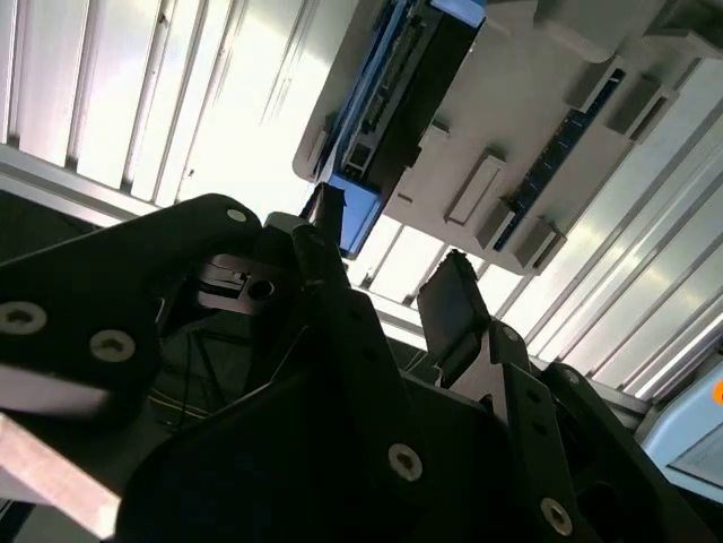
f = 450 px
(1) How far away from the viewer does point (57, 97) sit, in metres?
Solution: 0.299 m
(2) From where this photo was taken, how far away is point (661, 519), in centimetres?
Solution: 8.2 cm
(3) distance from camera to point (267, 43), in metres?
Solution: 0.285 m
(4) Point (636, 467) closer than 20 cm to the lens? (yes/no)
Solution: Yes
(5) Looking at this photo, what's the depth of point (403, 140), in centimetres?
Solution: 16.2 cm
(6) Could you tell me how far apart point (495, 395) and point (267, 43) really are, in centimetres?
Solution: 27.1 cm
